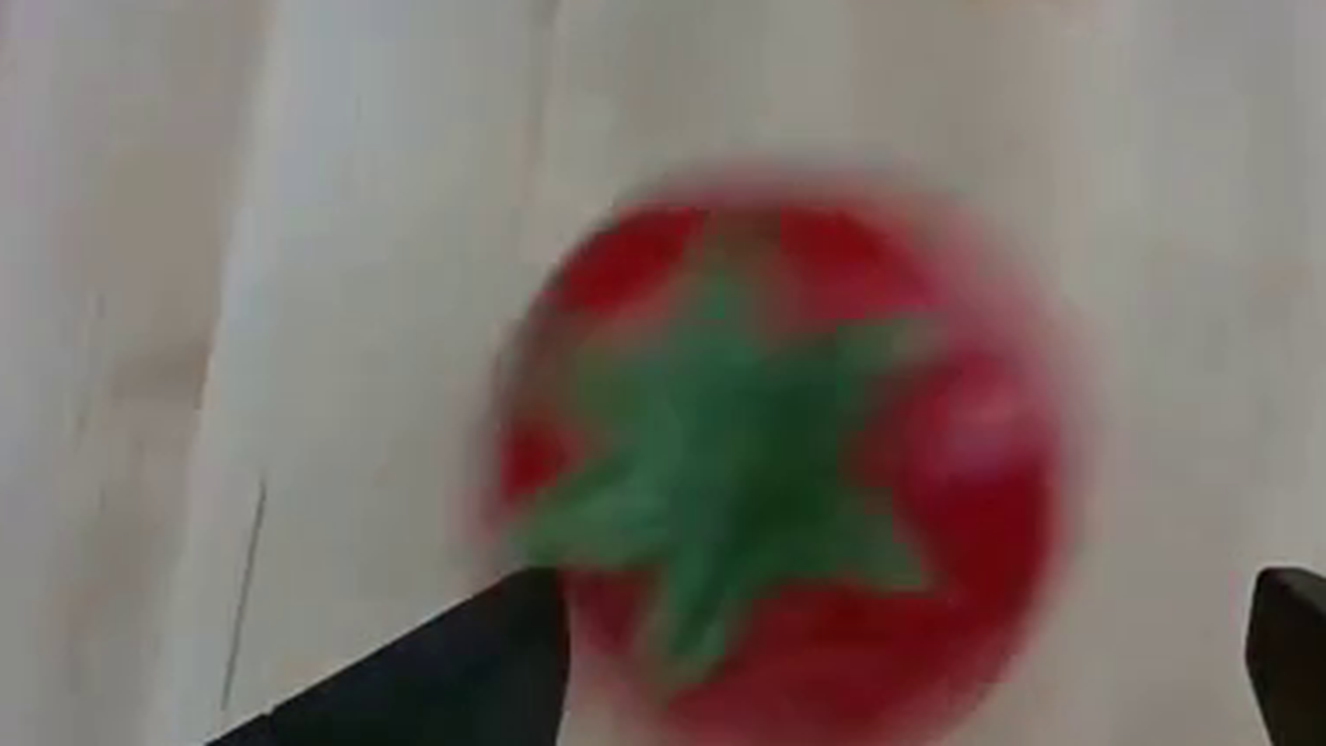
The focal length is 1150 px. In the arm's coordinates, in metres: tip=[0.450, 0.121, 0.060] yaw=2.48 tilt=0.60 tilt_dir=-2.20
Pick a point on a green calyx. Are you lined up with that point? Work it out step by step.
Green calyx: at (715, 499)
Going straight down, the gripper lands at: (936, 639)
Offset right in the picture ≈ -0.022 m
Offset up in the picture ≈ 0.014 m
Picture right, in the arm's axes = (cos(yaw), sin(yaw)) = (cos(2.48), sin(2.48)) = (-0.789, 0.614)
Picture up, in the arm's axes = (-sin(yaw), cos(yaw)) = (-0.614, -0.789)
Move = offset right × picture right + offset up × picture up = -0.022 × (-0.789, 0.614) + 0.014 × (-0.614, -0.789) = (0.009, -0.025) m
Goal = tip + move = (0.450, 0.121) + (0.009, -0.025) = (0.459, 0.096) m
Distance to move = √(0.009² + (-0.025)²) = 0.027 m
Lined up (within 0.02 m)? 0.027 ≥ 0.02, so no
